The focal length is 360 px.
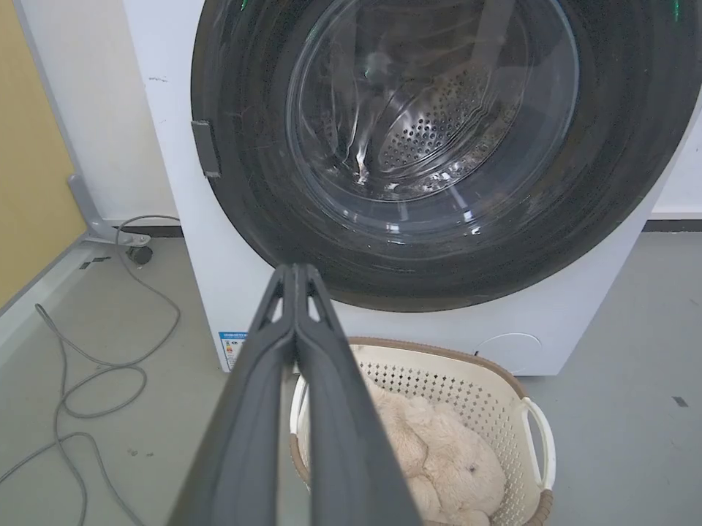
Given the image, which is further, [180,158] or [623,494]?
[623,494]

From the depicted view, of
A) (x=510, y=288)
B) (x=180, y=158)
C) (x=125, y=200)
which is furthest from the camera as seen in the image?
(x=125, y=200)

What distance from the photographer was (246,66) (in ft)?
1.094

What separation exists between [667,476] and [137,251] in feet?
3.933

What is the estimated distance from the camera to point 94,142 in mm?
874

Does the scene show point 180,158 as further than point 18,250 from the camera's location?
No

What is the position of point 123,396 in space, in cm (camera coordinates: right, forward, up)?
(-43.1, 63.1, -25.6)

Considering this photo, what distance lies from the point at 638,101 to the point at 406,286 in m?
0.297

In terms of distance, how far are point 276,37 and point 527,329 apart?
53.9 cm

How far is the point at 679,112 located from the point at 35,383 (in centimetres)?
105.7

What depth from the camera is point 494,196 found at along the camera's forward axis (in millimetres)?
466

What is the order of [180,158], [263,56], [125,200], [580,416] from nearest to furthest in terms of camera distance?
[263,56] → [180,158] → [580,416] → [125,200]

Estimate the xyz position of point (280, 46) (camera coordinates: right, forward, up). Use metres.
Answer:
(-0.069, 0.339, 0.215)

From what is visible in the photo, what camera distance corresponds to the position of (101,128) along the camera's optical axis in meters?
0.855

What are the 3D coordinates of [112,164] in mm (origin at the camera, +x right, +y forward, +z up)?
(-670, 917, 279)

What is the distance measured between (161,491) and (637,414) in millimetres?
785

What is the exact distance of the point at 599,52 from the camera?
1.120ft

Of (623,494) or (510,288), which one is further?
(623,494)

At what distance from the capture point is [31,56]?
710 mm

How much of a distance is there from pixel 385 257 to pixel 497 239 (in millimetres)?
134

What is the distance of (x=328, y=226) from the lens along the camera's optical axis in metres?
0.459

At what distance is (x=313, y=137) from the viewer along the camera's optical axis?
0.431 m

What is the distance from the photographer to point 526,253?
45.1 cm
